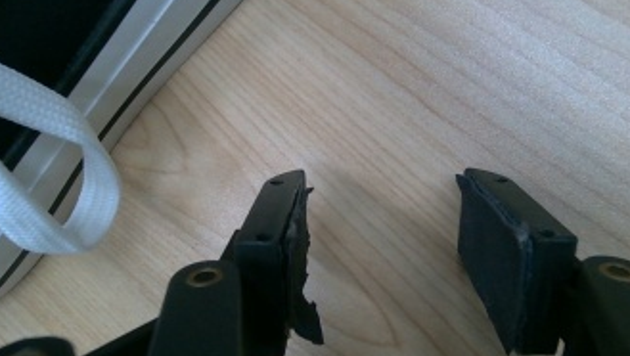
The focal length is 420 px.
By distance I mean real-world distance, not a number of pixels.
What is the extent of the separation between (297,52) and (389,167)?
0.134ft

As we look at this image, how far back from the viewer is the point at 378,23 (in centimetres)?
11.2

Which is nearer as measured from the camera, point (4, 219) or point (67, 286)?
point (4, 219)

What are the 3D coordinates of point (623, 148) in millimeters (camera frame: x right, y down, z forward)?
(79, -8, 99)

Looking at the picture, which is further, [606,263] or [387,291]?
[387,291]

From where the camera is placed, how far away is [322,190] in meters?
0.115

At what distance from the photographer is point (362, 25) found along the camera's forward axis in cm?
11.2

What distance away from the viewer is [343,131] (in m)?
0.113

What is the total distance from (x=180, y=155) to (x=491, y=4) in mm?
95

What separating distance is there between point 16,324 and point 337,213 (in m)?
0.103

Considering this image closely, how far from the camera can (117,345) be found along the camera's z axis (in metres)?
0.065

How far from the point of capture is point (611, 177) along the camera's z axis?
0.100 m

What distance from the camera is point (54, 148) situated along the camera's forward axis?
0.332ft

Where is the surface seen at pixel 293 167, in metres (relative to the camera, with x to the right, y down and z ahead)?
(-0.006, -0.003, 0.116)

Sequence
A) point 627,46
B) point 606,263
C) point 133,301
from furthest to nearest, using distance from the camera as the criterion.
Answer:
point 133,301
point 627,46
point 606,263

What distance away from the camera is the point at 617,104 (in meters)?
0.099

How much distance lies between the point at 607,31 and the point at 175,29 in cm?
11.0

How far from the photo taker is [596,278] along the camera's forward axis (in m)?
0.061

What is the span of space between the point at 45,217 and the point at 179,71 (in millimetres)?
55

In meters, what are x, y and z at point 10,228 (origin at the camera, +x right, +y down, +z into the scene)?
(-0.058, 0.010, 0.085)

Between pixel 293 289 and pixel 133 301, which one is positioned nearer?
pixel 293 289

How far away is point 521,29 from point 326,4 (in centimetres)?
5.3

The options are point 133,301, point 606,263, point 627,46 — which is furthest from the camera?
point 133,301
